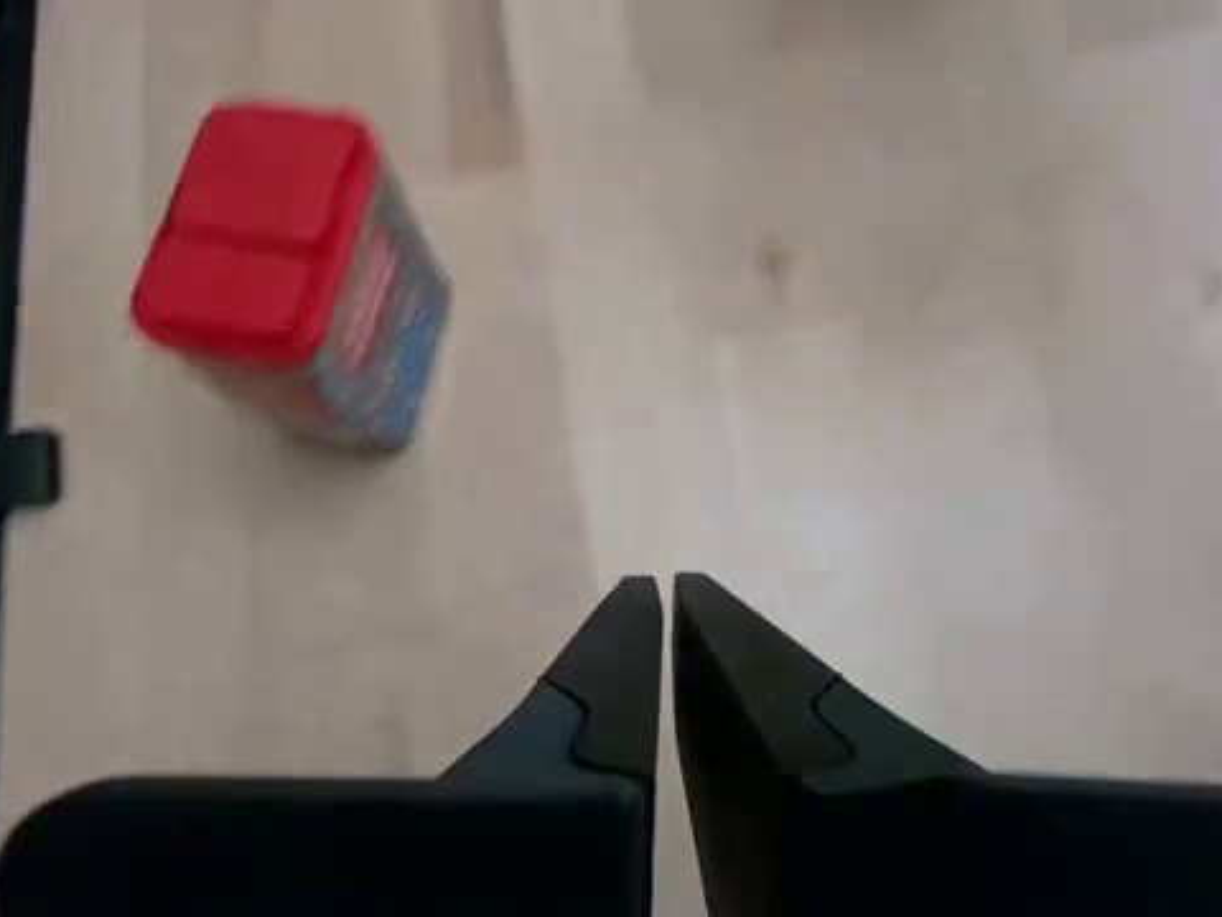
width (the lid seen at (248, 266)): 4.6 cm
